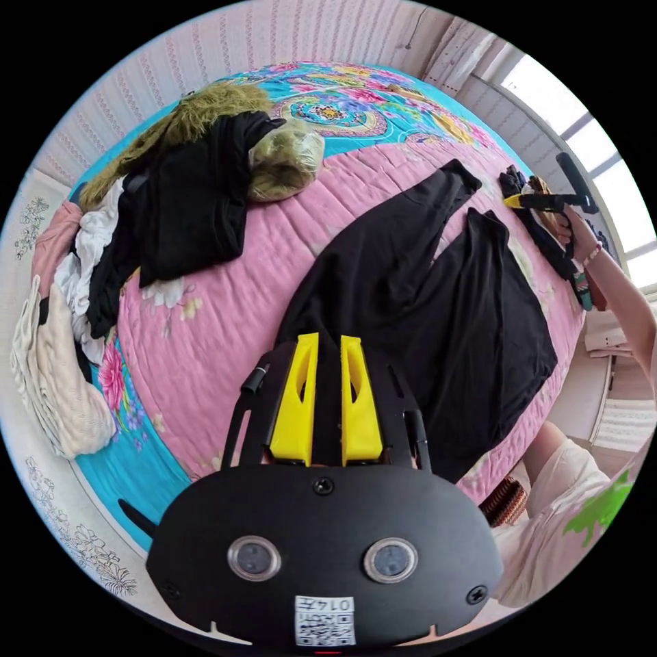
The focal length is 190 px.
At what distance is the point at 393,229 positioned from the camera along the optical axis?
32.5 cm

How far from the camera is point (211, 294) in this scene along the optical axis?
28.6 cm

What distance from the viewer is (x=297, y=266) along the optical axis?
30.5cm

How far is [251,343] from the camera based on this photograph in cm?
28.5

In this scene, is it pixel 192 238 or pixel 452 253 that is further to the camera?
pixel 452 253

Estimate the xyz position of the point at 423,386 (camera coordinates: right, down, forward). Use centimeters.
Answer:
(15.8, 8.7, 29.9)

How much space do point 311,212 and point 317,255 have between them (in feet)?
0.321

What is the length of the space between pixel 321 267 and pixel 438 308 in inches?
8.77

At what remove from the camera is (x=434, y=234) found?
13.14 inches

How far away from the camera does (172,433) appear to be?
0.259m

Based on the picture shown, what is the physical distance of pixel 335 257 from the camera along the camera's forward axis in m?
0.297

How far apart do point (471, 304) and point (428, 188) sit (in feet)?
0.971

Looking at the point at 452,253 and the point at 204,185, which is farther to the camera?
the point at 452,253

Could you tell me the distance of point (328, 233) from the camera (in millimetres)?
316

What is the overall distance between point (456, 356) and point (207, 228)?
1.598 ft

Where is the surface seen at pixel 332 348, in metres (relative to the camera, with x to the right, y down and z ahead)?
(0.001, 0.018, 0.270)

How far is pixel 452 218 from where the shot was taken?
35.6 centimetres

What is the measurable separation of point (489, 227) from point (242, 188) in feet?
1.876

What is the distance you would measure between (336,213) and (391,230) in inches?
4.29

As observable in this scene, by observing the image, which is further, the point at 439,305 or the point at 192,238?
the point at 439,305

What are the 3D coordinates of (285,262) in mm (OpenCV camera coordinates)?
(-76, -122, 303)
